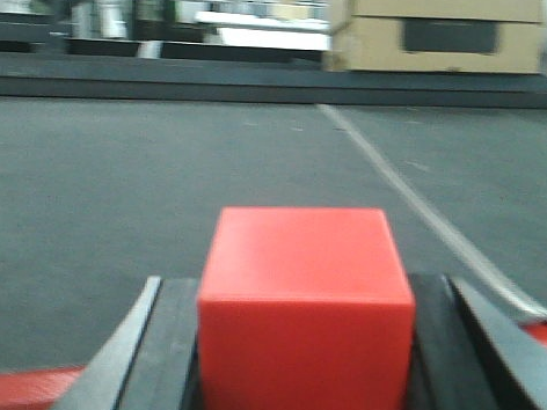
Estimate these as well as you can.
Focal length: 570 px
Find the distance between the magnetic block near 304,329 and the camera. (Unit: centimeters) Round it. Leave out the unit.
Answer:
9
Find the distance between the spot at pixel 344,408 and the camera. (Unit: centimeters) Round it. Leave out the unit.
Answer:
10
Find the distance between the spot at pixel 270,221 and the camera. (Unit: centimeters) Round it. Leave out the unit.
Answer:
11
